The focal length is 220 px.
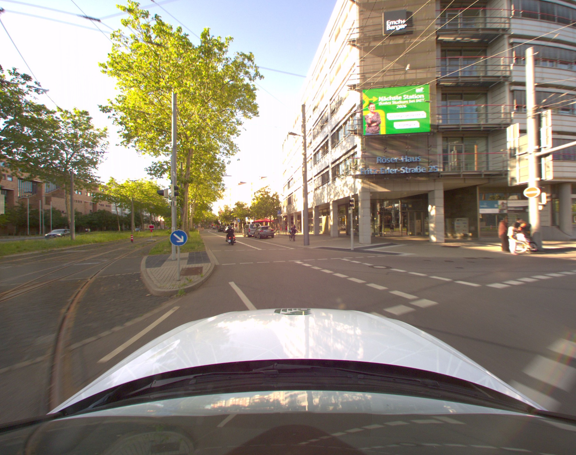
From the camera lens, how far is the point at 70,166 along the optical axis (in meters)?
23.2

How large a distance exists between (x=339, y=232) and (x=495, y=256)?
670 inches

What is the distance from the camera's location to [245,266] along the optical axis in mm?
7011

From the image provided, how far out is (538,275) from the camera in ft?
18.3

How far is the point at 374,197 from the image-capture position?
76.0 feet

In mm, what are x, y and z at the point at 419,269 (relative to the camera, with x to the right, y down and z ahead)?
(3828, 1204, 6437)

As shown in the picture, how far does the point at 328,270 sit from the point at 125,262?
319 inches

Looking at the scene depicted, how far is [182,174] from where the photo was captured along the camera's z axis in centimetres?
1594

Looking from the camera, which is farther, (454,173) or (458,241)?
(454,173)

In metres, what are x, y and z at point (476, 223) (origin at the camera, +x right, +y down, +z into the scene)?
(15.05, -0.30, 17.51)

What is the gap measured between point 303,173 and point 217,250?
934 centimetres

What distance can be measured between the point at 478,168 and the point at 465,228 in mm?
5362

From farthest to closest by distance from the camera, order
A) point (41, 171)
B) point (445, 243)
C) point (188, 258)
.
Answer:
point (41, 171)
point (445, 243)
point (188, 258)

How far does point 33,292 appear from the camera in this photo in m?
4.90

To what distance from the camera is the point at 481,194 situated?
1732cm

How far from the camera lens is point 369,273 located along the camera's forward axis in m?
5.94

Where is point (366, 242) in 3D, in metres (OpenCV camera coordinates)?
(5.54, 1.02, 15.54)

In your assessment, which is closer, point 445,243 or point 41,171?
point 445,243

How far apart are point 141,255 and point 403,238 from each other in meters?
17.4

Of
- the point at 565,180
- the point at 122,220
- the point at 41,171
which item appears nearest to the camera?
the point at 565,180

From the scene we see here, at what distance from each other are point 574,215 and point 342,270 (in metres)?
24.4

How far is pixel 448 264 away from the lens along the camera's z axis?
286 inches

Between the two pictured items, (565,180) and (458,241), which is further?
(565,180)
